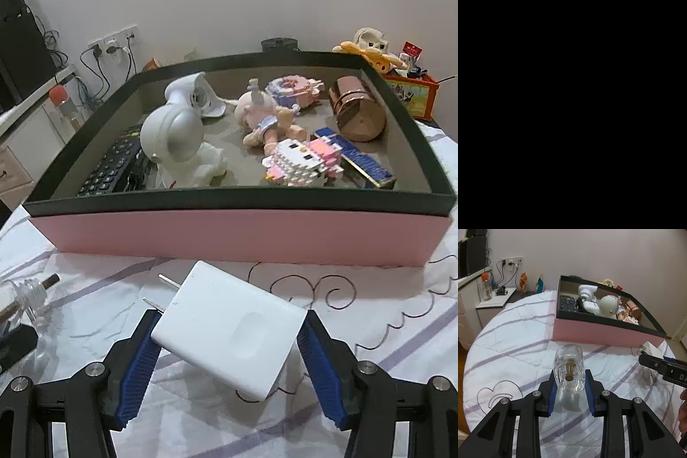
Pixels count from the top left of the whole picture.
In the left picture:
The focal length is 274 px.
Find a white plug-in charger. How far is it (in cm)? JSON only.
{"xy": [234, 328], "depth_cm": 9.9}
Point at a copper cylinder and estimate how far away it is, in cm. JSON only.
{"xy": [357, 112], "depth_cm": 18.9}
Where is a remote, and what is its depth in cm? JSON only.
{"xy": [109, 169], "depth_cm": 22.6}
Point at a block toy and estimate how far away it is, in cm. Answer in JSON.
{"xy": [305, 160], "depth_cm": 16.7}
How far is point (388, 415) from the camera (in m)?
0.053
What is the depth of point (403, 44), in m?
0.671
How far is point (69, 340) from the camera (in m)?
0.155
